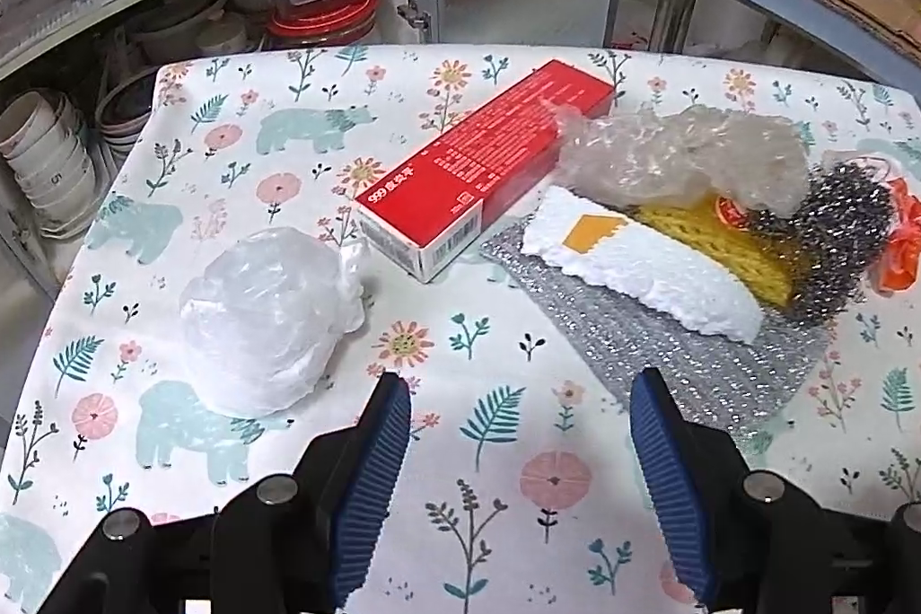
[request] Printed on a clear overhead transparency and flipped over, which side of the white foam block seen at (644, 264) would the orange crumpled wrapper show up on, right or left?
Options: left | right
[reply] left
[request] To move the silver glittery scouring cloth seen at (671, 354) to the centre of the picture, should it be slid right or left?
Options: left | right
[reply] left
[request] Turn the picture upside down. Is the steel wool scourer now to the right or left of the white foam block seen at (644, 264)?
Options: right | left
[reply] left
